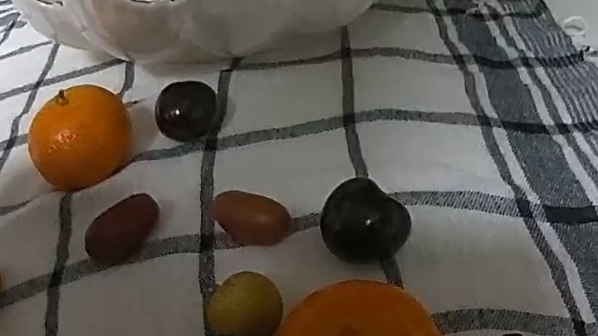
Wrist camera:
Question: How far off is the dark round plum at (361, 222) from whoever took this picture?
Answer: 0.163 m

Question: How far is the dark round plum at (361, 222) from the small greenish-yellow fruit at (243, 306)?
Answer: 0.046 m

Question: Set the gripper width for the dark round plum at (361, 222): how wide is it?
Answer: 0.029 m

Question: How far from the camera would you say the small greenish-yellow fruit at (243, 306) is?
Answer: 0.145 m

